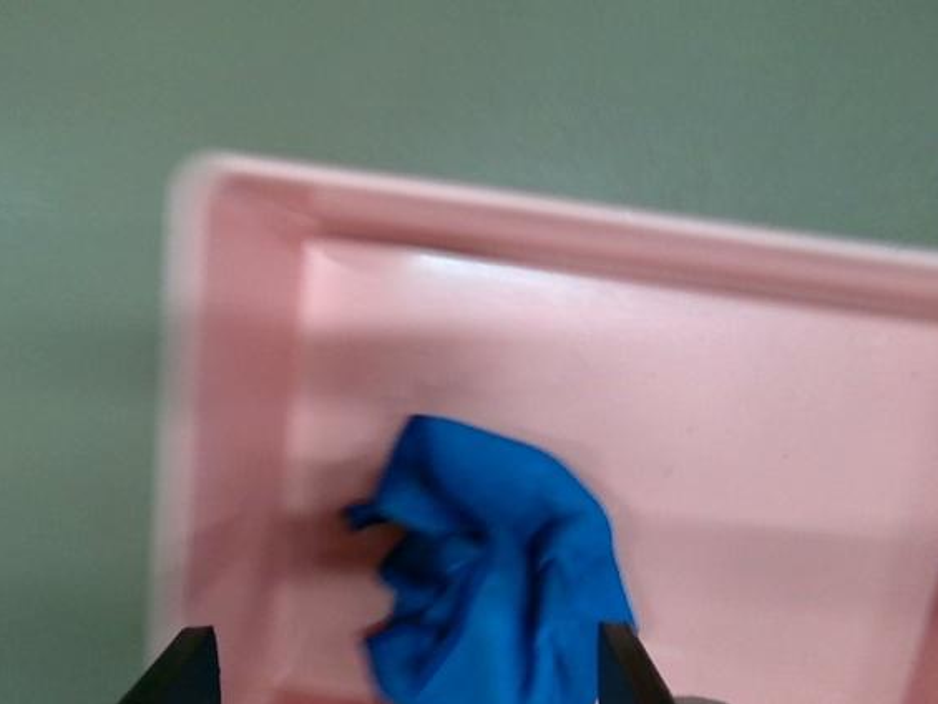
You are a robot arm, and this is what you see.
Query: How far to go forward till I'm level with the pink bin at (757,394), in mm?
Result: 119 mm
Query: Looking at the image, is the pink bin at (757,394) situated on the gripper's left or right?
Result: Right
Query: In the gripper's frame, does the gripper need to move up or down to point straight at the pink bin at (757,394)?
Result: Up
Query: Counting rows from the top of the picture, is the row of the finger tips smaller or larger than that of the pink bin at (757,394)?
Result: Larger
